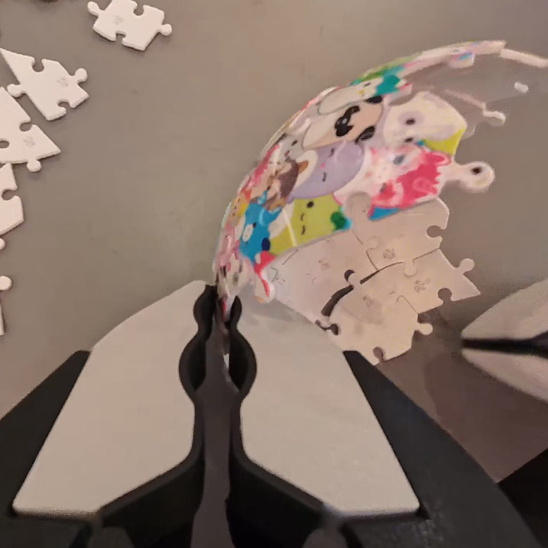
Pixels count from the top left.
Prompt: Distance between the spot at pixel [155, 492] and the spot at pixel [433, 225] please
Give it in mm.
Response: approx. 188 mm

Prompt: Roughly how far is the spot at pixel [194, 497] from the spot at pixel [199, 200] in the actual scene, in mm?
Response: approx. 151 mm

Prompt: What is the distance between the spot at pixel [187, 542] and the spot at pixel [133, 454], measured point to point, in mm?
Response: approx. 108 mm

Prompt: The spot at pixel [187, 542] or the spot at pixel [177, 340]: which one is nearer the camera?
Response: the spot at pixel [177, 340]

